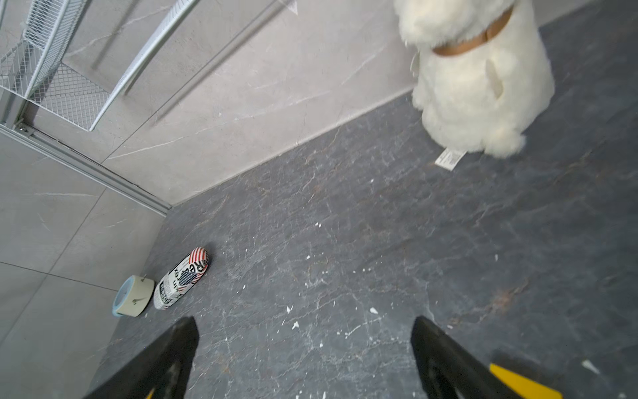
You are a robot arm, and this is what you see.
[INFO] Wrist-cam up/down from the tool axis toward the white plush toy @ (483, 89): up
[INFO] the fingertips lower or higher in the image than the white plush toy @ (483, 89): lower
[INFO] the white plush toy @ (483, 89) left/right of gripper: right
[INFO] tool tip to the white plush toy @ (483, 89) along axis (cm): 19
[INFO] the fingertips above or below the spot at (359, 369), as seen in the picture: above
